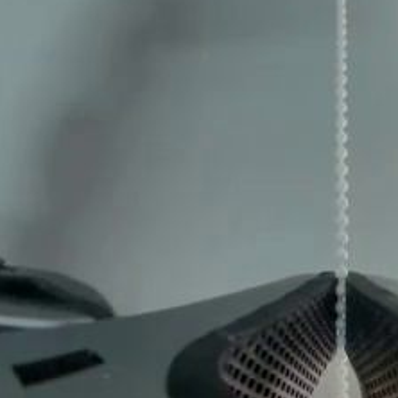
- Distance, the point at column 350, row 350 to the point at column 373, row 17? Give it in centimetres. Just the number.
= 34.1
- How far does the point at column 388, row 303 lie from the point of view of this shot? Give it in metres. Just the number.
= 0.070
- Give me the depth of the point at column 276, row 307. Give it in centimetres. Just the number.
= 8.7
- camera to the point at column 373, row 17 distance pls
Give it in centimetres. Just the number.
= 22.8
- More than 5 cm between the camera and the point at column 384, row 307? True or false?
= true
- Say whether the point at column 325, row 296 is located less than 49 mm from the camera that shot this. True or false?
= false
